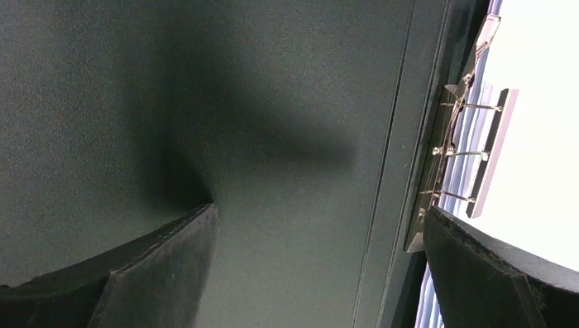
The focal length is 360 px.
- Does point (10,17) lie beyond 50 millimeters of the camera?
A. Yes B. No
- A.
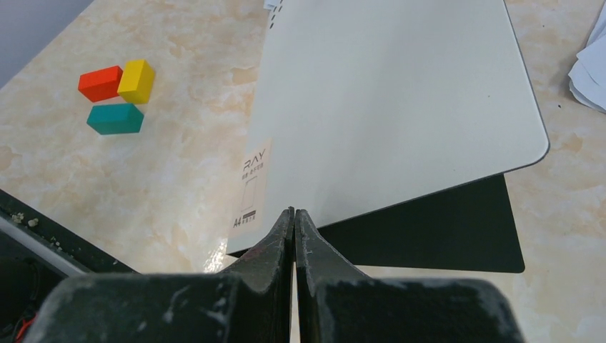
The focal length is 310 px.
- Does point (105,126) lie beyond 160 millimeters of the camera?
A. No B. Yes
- B.
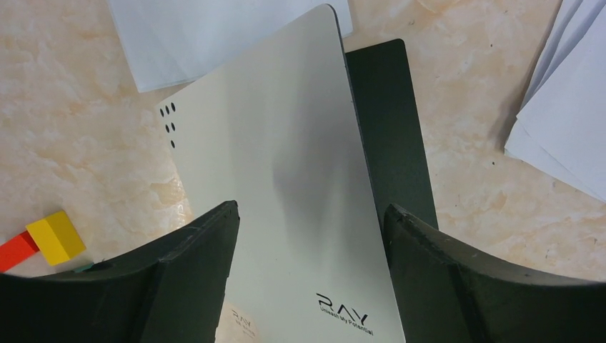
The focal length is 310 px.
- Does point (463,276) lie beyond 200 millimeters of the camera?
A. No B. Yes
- A.
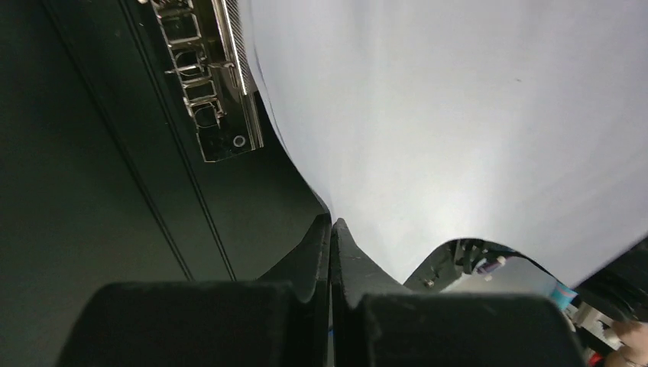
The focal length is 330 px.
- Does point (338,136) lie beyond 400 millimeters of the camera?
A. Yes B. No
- B.
